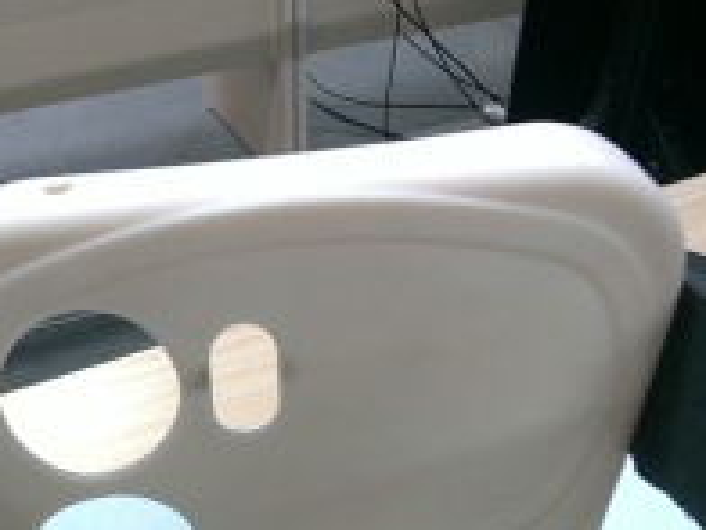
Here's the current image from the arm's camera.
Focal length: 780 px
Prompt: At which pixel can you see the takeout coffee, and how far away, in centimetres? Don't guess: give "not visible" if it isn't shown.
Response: not visible

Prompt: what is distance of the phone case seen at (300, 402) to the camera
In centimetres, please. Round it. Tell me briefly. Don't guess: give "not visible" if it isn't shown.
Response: Roughly 8 centimetres from the viewpoint.

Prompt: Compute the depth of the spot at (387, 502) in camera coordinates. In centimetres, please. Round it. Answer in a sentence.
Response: It's 9 centimetres away.

